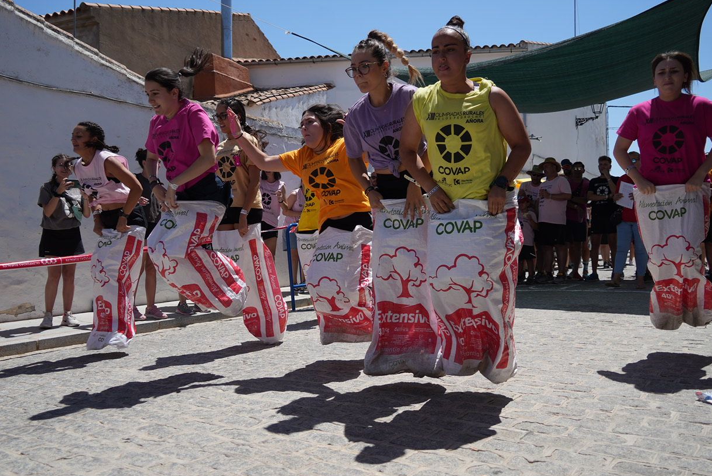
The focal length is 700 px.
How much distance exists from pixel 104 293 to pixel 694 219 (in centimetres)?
454

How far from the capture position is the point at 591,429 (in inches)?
127

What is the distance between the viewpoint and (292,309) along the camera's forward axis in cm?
947

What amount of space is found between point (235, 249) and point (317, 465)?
12.7 feet

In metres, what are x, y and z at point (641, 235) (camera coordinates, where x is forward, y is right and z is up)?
(5.13, 2.11, 0.02)

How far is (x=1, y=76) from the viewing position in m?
8.54

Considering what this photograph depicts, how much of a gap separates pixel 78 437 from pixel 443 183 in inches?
87.2

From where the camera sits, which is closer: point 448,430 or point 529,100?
point 448,430

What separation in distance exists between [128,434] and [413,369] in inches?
62.1

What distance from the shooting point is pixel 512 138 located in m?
3.65

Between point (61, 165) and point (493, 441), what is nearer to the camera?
point (493, 441)

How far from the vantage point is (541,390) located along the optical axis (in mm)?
4002

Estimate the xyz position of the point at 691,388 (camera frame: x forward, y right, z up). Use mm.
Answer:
(3989, 1932, -865)

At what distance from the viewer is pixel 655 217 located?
16.4 ft

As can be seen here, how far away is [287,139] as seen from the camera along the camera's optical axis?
550 inches

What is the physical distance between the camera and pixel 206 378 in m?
4.71

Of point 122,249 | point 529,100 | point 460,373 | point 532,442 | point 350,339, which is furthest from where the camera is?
point 529,100

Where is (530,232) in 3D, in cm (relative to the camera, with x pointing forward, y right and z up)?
(1220, 305, 9)

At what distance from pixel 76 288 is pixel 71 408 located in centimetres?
576

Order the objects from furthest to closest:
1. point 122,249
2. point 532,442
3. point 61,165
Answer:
point 61,165
point 122,249
point 532,442

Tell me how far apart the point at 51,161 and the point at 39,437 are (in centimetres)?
605

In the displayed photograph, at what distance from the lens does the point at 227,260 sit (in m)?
5.41

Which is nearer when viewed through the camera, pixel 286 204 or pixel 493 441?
pixel 493 441
